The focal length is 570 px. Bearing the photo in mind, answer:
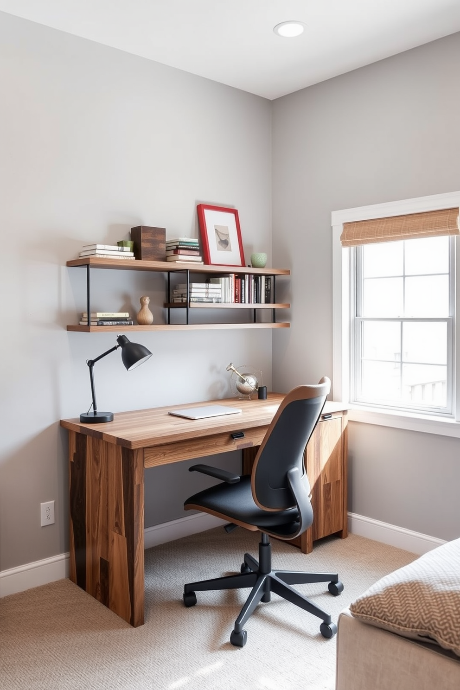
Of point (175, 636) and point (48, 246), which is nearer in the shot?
point (175, 636)

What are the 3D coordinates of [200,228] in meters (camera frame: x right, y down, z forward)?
(-0.18, -0.70, 3.44)

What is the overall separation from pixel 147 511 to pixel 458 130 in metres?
2.62

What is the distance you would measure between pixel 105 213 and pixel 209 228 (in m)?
0.70

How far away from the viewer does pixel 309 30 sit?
286 centimetres

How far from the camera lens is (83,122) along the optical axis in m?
2.91

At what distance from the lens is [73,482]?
281 cm

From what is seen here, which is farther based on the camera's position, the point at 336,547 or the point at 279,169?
the point at 279,169

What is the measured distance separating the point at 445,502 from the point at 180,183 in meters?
2.32

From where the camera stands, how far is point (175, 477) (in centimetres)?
334

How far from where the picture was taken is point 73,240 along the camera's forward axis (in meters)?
2.89

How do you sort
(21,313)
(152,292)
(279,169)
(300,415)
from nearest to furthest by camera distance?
(300,415) < (21,313) < (152,292) < (279,169)

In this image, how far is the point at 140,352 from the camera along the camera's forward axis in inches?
103

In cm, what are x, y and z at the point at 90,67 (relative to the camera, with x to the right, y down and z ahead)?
(-72, -143, 293)

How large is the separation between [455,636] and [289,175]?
10.1 ft

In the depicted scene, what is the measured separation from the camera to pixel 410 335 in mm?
3225

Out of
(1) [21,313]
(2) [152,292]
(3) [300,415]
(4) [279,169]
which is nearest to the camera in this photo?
(3) [300,415]

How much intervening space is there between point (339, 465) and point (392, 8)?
7.68 feet

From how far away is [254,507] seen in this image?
238 centimetres

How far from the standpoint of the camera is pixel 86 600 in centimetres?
264

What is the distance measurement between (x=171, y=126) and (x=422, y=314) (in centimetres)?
179

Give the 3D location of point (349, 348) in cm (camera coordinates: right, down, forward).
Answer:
(74, 2, 350)

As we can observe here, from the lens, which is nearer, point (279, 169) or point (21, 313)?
point (21, 313)
